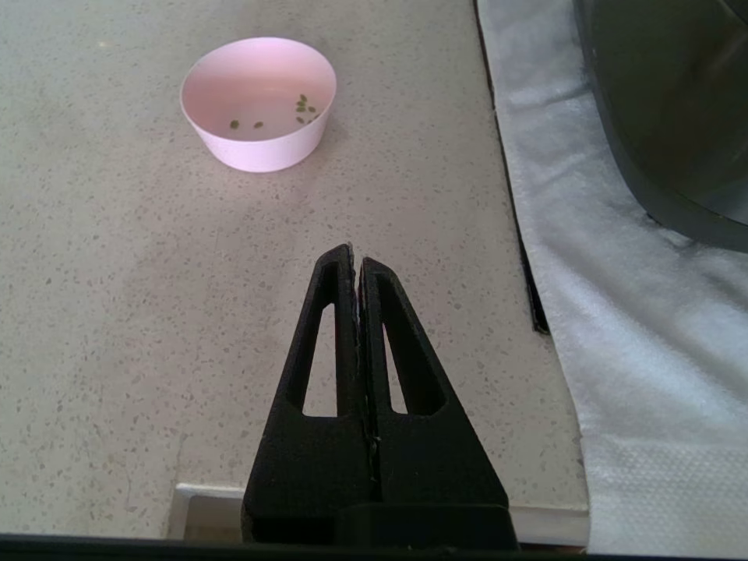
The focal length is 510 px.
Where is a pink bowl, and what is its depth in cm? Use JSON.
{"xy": [258, 102], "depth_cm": 44.8}
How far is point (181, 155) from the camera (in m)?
0.43
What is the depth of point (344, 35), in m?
0.51
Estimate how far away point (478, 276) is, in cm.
36.0
